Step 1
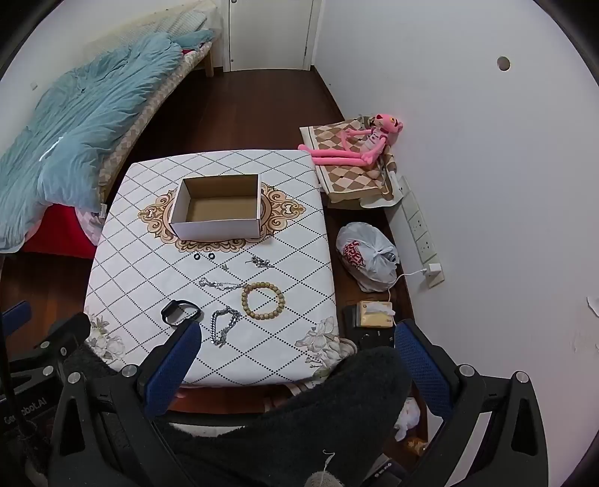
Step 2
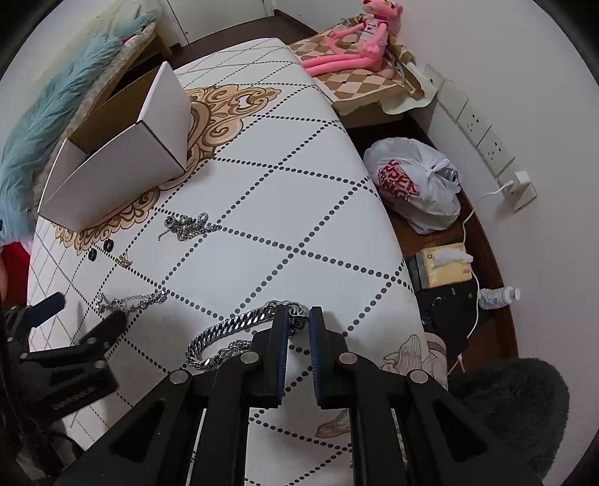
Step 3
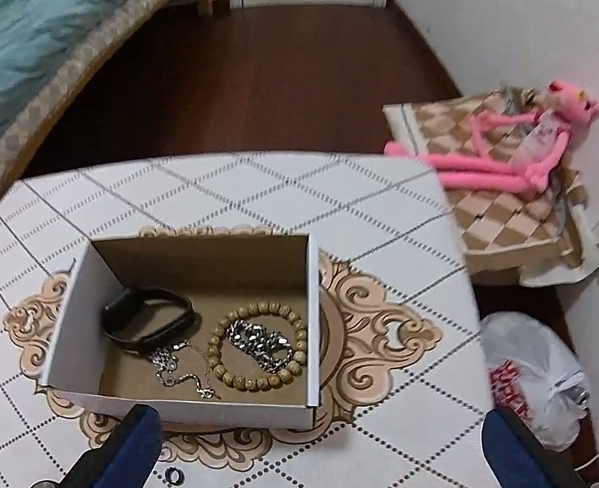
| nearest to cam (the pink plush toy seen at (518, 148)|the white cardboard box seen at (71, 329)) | the white cardboard box |
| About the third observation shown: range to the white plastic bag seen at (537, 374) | 52.4 centimetres |
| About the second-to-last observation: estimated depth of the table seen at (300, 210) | 15.3 centimetres |
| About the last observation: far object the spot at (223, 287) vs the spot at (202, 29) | the spot at (202, 29) |
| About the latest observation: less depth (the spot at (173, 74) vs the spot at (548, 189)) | the spot at (548, 189) |
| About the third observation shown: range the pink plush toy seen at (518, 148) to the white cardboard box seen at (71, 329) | 80.3 centimetres |
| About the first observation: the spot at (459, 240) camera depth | 56.2 centimetres |
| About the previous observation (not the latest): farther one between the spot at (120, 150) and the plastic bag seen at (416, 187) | the plastic bag seen at (416, 187) |
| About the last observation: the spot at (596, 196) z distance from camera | 58.0 centimetres |
